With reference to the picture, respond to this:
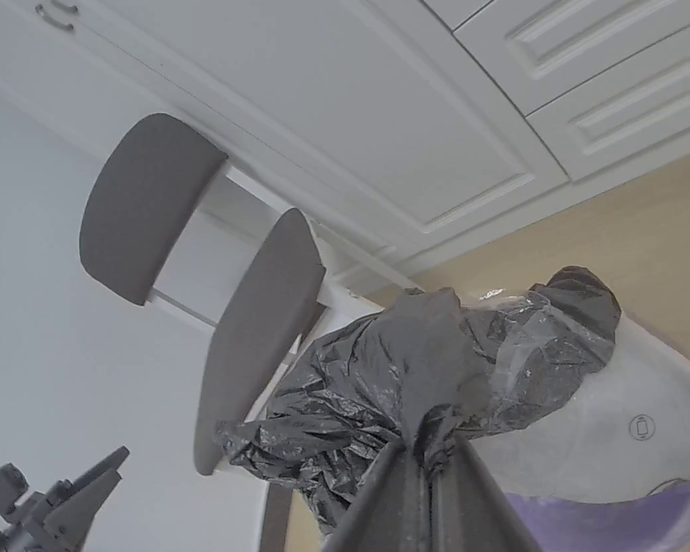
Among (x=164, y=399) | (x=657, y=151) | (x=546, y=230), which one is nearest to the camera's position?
(x=657, y=151)

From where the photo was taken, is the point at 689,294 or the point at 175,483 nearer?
the point at 689,294

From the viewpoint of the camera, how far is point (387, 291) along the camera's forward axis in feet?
3.518

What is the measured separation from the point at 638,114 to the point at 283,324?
0.617 meters

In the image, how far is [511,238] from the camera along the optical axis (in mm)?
729

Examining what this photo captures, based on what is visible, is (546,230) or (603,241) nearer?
(603,241)

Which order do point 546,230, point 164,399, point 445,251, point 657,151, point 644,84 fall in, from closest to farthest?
1. point 644,84
2. point 657,151
3. point 546,230
4. point 445,251
5. point 164,399

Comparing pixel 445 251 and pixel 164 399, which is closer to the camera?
pixel 445 251

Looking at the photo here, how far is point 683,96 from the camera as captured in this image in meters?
0.322

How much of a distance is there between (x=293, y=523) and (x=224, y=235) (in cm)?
90.6

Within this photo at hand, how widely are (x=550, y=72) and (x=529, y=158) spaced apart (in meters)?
0.172

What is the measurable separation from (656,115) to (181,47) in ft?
2.647

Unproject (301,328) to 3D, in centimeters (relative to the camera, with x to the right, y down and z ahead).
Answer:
(-5.2, 6.2, 41.2)

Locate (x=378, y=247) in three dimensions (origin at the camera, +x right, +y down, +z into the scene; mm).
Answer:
(87, -73, 890)

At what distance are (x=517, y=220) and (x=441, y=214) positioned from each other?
17.5 cm

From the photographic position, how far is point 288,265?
19.52 inches

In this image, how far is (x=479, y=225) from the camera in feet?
2.414

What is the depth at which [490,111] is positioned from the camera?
0.480m

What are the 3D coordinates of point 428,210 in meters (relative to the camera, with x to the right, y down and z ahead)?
(0.180, -0.144, 0.727)

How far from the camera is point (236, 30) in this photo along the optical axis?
1.524ft

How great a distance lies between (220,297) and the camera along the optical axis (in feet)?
3.783

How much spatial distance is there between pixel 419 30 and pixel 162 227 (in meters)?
0.596

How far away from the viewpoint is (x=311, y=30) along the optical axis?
444 millimetres
